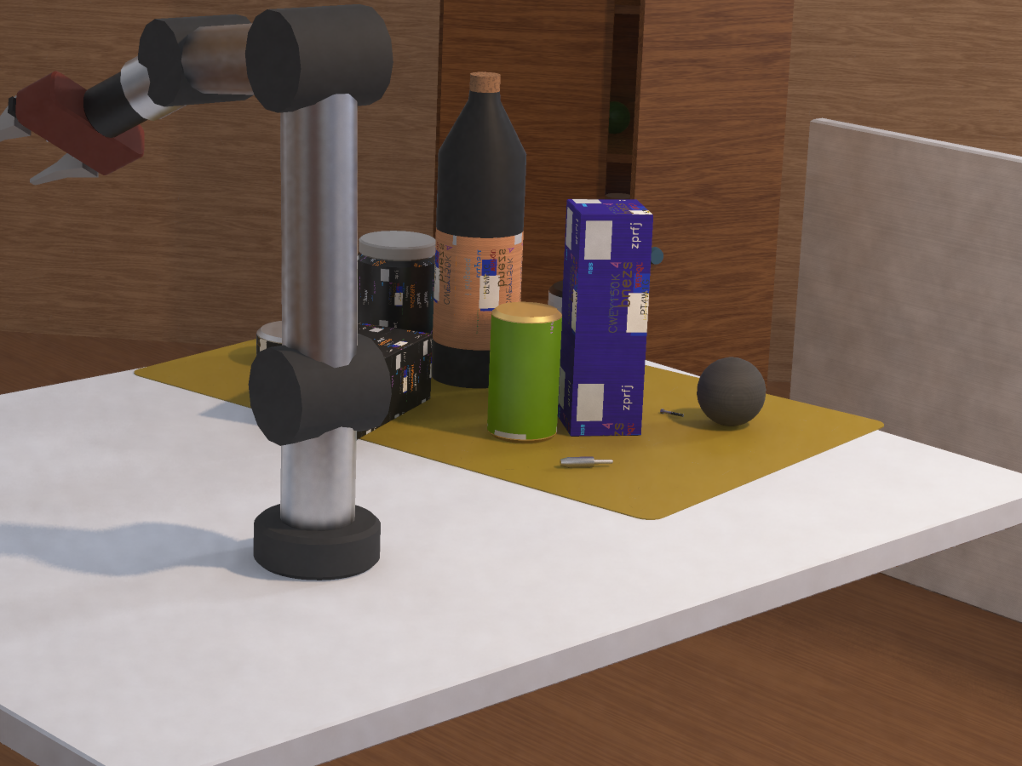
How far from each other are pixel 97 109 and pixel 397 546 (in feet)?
1.72

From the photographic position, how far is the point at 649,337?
382.8cm

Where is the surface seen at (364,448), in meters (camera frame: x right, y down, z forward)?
(-0.136, 0.060, 2.249)

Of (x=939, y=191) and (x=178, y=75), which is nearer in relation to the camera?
(x=178, y=75)

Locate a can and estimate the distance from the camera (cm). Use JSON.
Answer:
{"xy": [524, 372], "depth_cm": 225.5}

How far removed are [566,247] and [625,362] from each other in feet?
0.41

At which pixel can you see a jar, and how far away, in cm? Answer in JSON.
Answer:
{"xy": [396, 280], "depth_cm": 247.8}

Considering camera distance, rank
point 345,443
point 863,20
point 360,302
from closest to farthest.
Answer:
1. point 345,443
2. point 360,302
3. point 863,20

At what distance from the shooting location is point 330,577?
75.30 inches

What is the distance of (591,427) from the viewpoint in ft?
7.56

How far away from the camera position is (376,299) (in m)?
2.49

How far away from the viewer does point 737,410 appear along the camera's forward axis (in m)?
2.33

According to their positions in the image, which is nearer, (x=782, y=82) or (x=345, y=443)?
(x=345, y=443)

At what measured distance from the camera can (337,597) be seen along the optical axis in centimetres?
188.0

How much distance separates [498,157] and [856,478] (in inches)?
18.95

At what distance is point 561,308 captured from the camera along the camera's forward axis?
239.6 cm

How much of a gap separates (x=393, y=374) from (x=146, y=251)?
3.17 meters

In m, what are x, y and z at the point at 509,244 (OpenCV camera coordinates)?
(-0.001, -0.138, 2.422)

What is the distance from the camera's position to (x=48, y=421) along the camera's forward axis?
2.29 m
